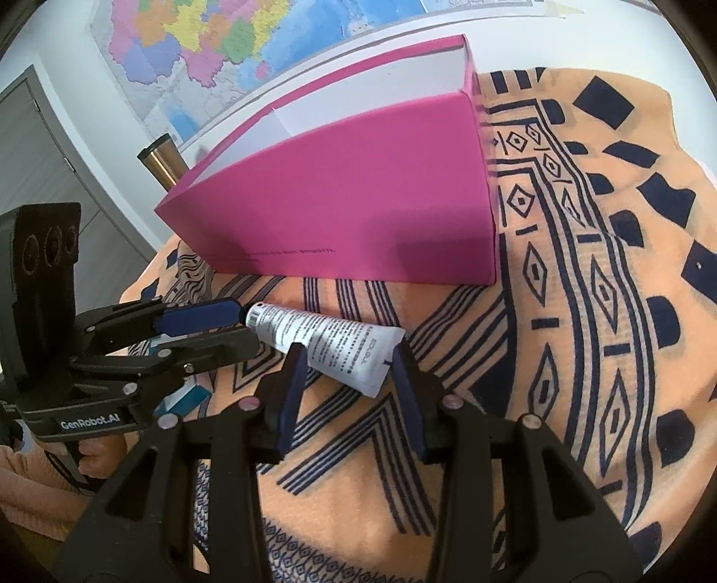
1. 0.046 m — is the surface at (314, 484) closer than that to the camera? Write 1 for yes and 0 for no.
0
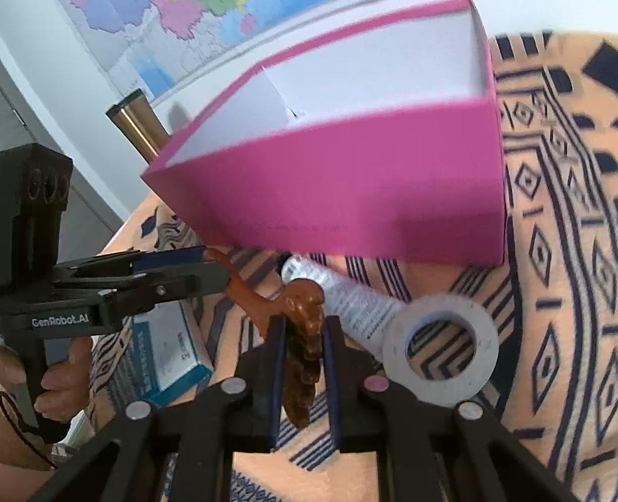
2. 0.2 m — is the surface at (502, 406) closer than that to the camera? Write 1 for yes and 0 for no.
1
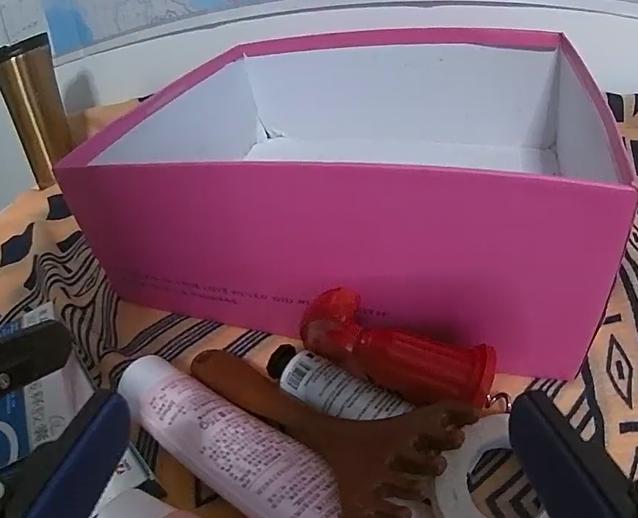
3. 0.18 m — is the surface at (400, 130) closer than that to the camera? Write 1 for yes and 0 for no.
0
